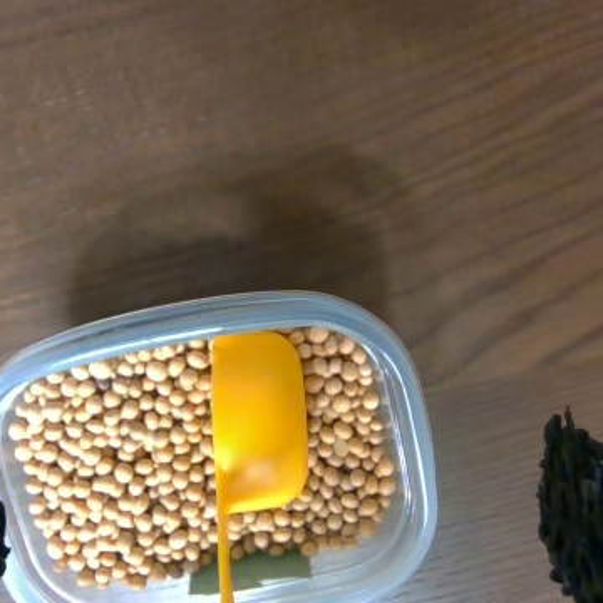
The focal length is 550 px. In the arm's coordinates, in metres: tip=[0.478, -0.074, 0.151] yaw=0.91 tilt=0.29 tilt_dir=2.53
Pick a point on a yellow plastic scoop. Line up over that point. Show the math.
Yellow plastic scoop: pixel (257, 401)
Where the gripper would land: (255, 364)
Offset right in the picture ≈ 0.001 m
Offset up in the picture ≈ -0.012 m
Picture right, in the arm's axes = (cos(yaw), sin(yaw)) = (cos(0.91), sin(0.91)) = (0.614, 0.790)
Picture up, in the arm's axes = (-sin(yaw), cos(yaw)) = (-0.790, 0.614)
Move = offset right · picture right + offset up · picture up = 0.001 · (0.614, 0.790) + (-0.012) · (-0.790, 0.614) = (0.010, -0.007) m
New position = tip + move = (0.478, -0.074) + (0.010, -0.007) = (0.488, -0.081) m
Distance to move = √(0.010² + (-0.007)²) = 0.012 m
Lined up before moving (within 0.02 m)? 0.012 < 0.02, so yes
